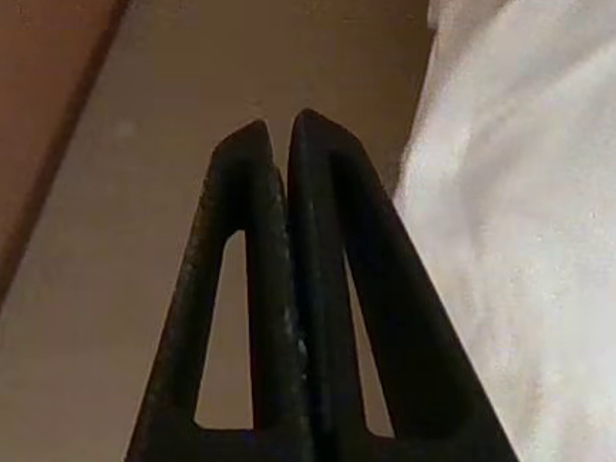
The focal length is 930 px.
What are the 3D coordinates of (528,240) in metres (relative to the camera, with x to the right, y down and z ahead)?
(0.116, 0.005, 0.514)

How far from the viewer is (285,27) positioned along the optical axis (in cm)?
175.8

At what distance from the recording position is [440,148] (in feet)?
1.847

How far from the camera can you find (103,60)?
1.731m

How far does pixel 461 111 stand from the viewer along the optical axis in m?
0.571

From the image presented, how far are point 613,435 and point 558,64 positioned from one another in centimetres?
21.7

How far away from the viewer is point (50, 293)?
128.5 cm

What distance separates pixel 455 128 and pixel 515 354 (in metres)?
0.141

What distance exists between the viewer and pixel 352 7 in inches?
70.25

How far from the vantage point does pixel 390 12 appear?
1.753m

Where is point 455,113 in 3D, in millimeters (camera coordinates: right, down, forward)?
(87, -72, 571)

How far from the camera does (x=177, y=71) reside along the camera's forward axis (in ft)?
5.501

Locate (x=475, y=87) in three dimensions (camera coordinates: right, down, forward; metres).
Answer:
(0.100, -0.088, 0.578)

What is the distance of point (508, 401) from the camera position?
1.680 feet
